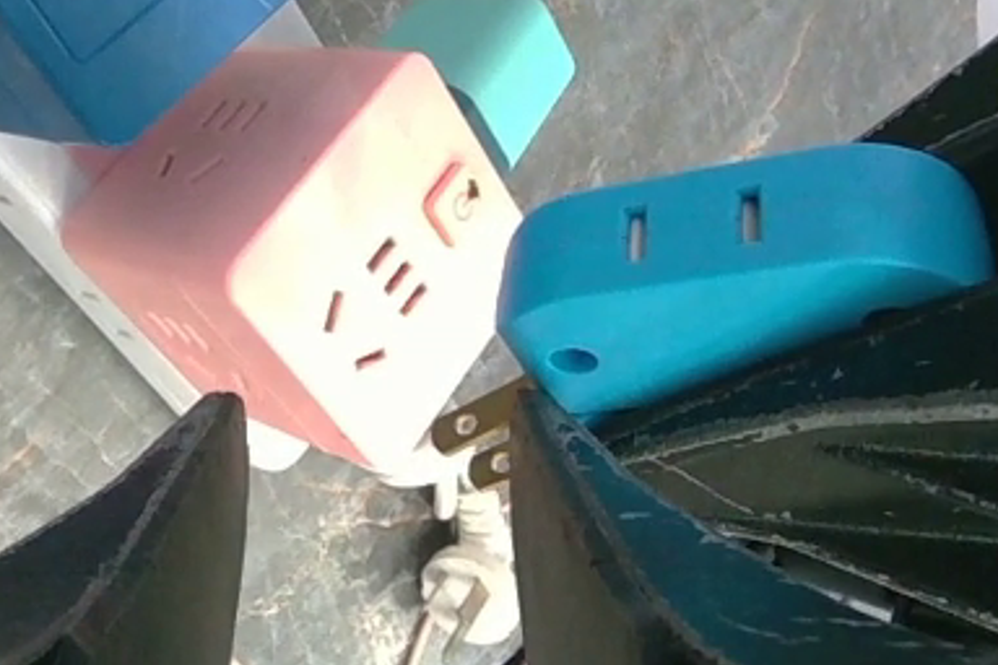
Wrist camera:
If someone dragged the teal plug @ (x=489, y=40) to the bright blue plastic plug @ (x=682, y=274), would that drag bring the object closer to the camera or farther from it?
closer
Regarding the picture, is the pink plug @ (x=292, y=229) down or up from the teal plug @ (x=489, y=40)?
down
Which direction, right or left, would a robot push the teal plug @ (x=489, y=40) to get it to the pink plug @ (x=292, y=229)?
left
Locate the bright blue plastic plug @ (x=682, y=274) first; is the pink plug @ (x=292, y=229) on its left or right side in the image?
left
